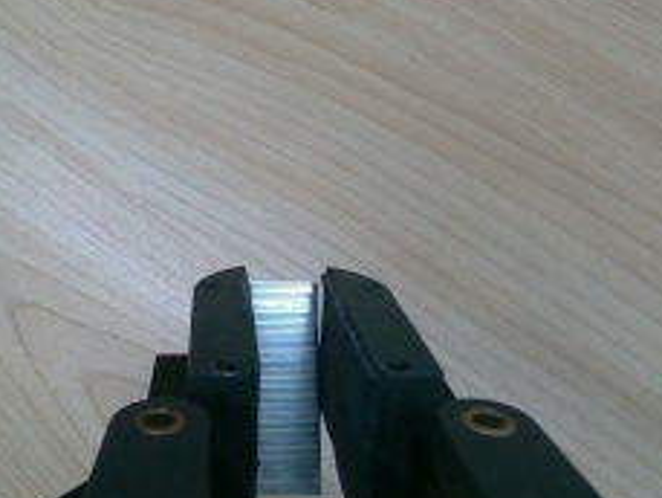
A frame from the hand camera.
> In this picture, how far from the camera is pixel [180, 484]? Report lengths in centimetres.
roughly 5.8 cm
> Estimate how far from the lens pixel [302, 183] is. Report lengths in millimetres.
roughly 174 mm
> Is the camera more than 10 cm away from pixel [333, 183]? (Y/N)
Y
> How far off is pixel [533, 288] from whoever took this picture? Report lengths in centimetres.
roughly 16.8 cm
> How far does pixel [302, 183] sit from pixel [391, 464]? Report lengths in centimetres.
roughly 10.8 cm
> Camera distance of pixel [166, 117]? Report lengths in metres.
roughly 0.179 m
